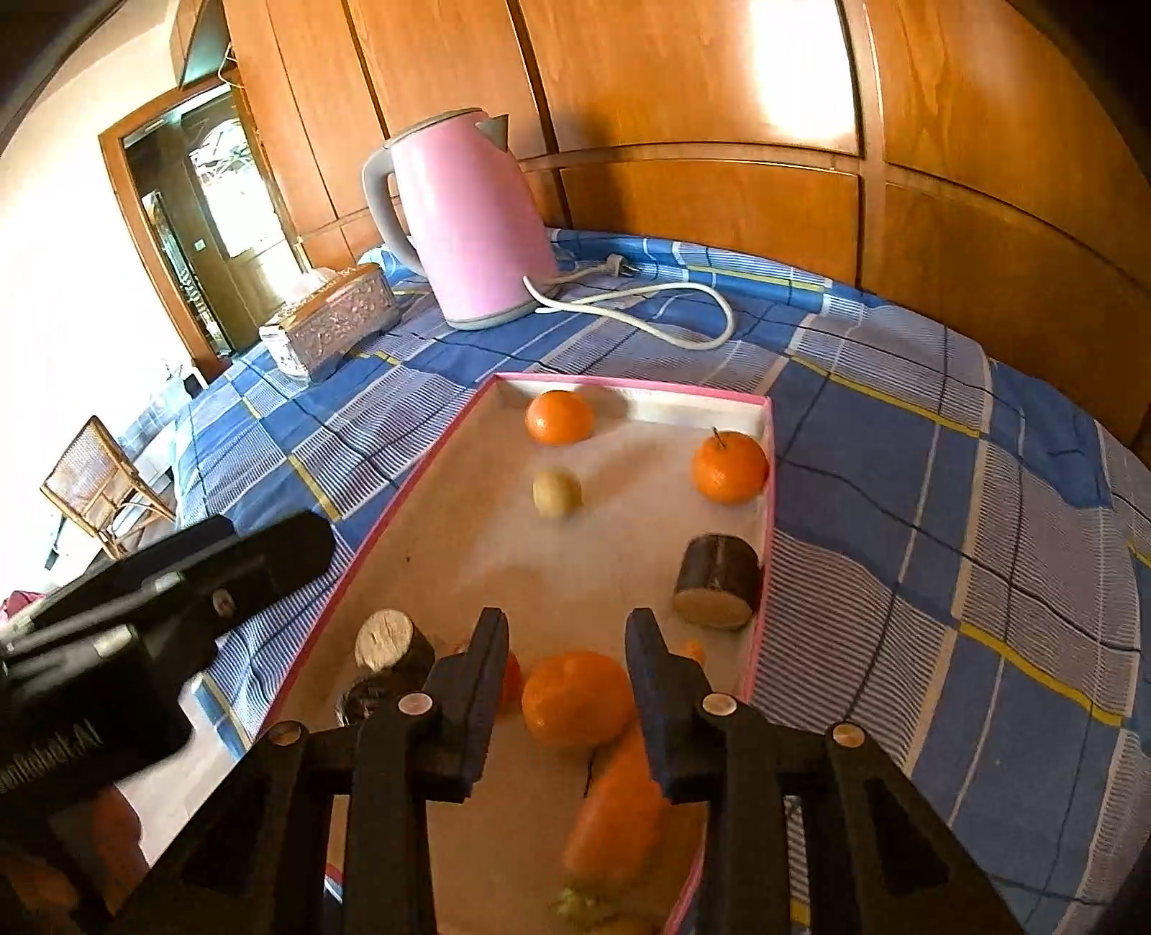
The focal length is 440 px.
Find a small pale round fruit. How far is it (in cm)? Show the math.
Position in the image: (557, 494)
Opposite edges: (531, 493), (581, 493)
Apparent size = 581 − 531 = 50 px
True size ≈ 2.7 cm
Distance = focal length × true size ÷ apparent size = 440 × 2.7 ÷ 50 = 23.8 cm
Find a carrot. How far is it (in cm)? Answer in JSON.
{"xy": [619, 813], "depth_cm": 11.8}
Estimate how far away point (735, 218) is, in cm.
37.5
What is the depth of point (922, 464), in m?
0.22
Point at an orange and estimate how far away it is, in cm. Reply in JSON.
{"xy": [560, 414], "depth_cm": 26.7}
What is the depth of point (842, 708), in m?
0.14
